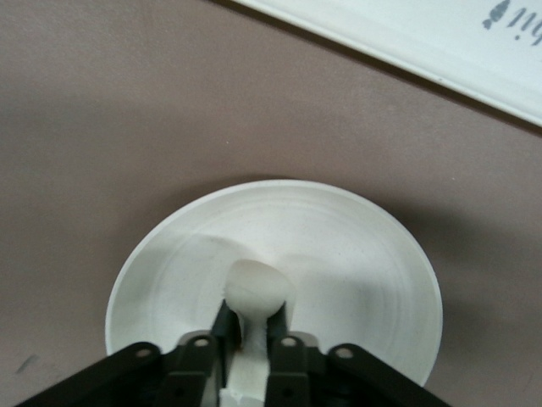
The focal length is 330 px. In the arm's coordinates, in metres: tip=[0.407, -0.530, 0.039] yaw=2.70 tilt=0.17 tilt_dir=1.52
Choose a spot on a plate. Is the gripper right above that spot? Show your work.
Plate: pixel (360, 273)
Going straight down, the gripper lands at: (253, 331)
Error right in the picture ~ 0.064 m
Error up in the picture ~ 0.014 m
Picture right, in the arm's axes = (cos(yaw), sin(yaw)) = (cos(2.70), sin(2.70)) = (-0.904, 0.427)
Picture up, in the arm's axes = (-sin(yaw), cos(yaw)) = (-0.427, -0.904)
Move = error right * picture right + error up * picture up = 0.064 * (-0.904, 0.427) + 0.014 * (-0.427, -0.904) = (-0.064, 0.015) m
Goal = tip + move = (0.407, -0.530) + (-0.064, 0.015) = (0.343, -0.515) m
Distance to move = sqrt((-0.064)**2 + 0.015**2) = 0.066 m
Lined up (within 0.02 m)? 0.066 >= 0.02, so no
